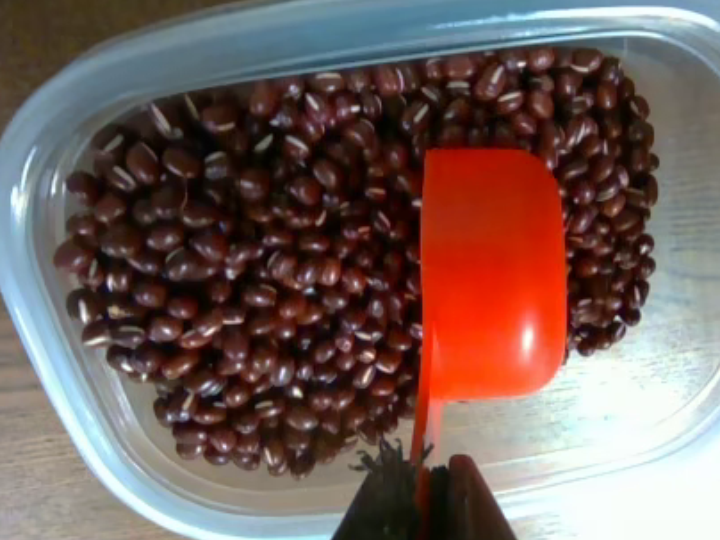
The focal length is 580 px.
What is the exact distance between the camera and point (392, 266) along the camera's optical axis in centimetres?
13.1

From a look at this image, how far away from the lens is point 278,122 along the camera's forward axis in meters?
0.121

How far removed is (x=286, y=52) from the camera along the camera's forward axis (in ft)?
0.332

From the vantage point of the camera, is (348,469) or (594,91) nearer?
(594,91)

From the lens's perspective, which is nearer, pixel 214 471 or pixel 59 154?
pixel 59 154

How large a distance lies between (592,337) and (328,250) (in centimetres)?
8.3

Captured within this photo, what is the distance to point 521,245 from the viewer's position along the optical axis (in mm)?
106

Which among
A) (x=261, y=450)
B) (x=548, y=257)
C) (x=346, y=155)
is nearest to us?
(x=548, y=257)

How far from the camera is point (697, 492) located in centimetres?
23.1

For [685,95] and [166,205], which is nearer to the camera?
[166,205]

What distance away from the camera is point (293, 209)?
0.125 meters

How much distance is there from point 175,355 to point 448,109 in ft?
0.267

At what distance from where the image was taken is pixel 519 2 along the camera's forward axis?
9.5cm

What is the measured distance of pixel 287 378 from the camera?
13.7cm

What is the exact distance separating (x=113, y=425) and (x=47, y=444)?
0.116m

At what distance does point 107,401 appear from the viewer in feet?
0.437

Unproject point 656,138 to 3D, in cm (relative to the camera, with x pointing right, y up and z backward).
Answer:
(9.4, 4.2, -17.2)

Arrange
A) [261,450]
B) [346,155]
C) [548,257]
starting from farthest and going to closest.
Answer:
[261,450] → [346,155] → [548,257]

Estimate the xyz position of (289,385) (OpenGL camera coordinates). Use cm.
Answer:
(-1.6, -2.7, -14.0)

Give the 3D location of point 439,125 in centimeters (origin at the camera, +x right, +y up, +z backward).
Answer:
(1.8, 3.3, -13.0)

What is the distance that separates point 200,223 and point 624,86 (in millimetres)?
106

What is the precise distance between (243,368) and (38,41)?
0.367 ft

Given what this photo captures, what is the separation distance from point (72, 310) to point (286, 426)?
0.055 metres
